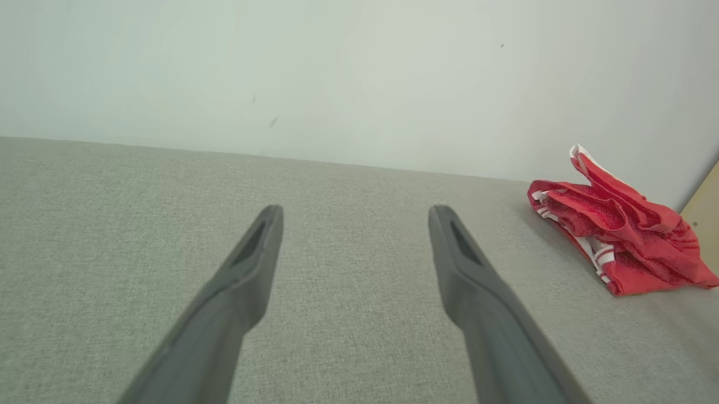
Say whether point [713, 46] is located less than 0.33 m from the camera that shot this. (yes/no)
No.

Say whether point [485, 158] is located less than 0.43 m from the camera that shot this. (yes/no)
No.

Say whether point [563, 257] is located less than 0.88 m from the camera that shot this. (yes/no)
Yes.

